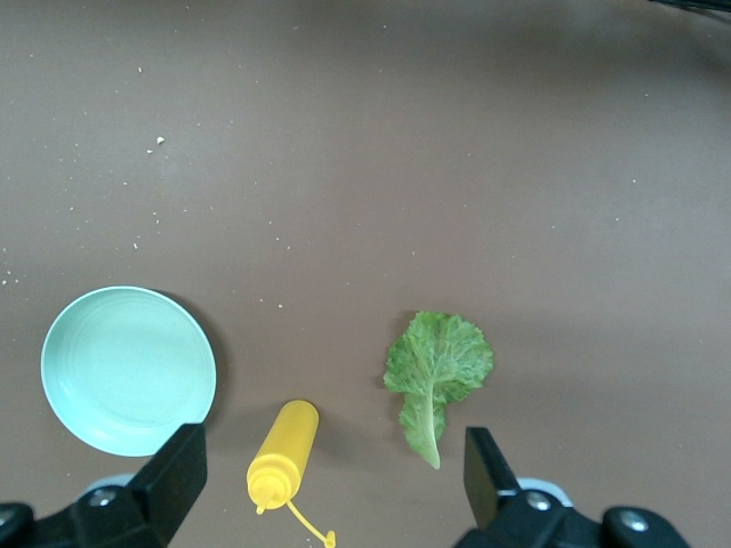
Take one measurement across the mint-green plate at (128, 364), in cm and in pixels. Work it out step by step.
Real size ≈ 19.1 cm
Opposite edges: (56, 415), (195, 323)
Size in pixels = sqrt((195 - 56)^2 + (415 - 323)^2) = 167 px
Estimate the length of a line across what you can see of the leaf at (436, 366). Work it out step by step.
Real size ≈ 14.2 cm
Opposite edges: (403, 428), (462, 319)
Size in pixels = sqrt((462 - 403)^2 + (428 - 319)^2) = 124 px
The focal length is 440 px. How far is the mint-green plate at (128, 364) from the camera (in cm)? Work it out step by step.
Distance from the camera = focal length * real size / size in pixels = 440 * 19.1 / 167 = 50.3 cm
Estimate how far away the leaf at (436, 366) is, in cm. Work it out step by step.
Distance from the camera = focal length * real size / size in pixels = 440 * 14.2 / 124 = 50.4 cm
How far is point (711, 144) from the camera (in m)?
0.482
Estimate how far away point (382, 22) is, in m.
0.473
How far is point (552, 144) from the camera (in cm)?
48.4
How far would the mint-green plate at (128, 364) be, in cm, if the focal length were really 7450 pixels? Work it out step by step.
Distance from the camera = focal length * real size / size in pixels = 7450 * 19.1 / 167 = 852.1 cm
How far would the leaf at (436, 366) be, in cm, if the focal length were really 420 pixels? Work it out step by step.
Distance from the camera = focal length * real size / size in pixels = 420 * 14.2 / 124 = 48.1 cm
